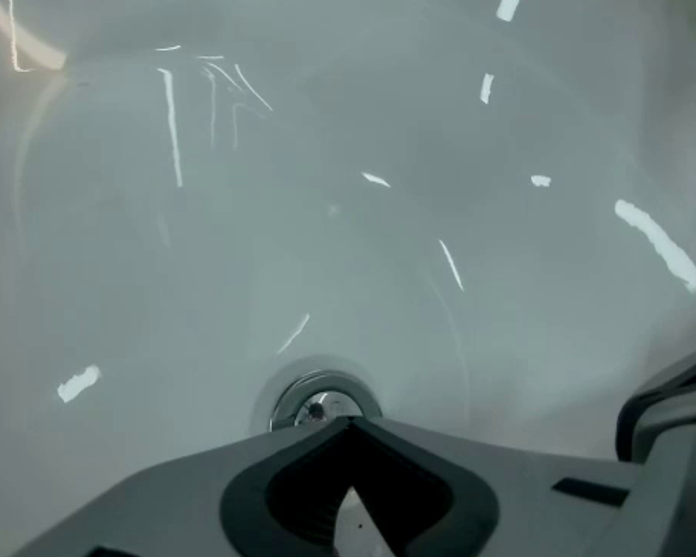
Estimate the camera's range to pixel (x=248, y=493). Report lengths in centimeters. Just the number.
4.1
Quick one: depth of pixel (x=261, y=501) in centimeters? Just the number.
3.8
How far into the scene is pixel (x=132, y=270), counting from the camera in centimeters? Just the number.
10.6
Length of the straight line joining pixel (x=248, y=493) and pixel (x=132, y=270) in centimeters? Just the number.
13.5
Checking: how far is pixel (x=396, y=443) from my camera right now in centimeters? Just the number.
6.9
Report the depth value at pixel (x=389, y=95). Report lengths in centimeters. Just the number.
18.9
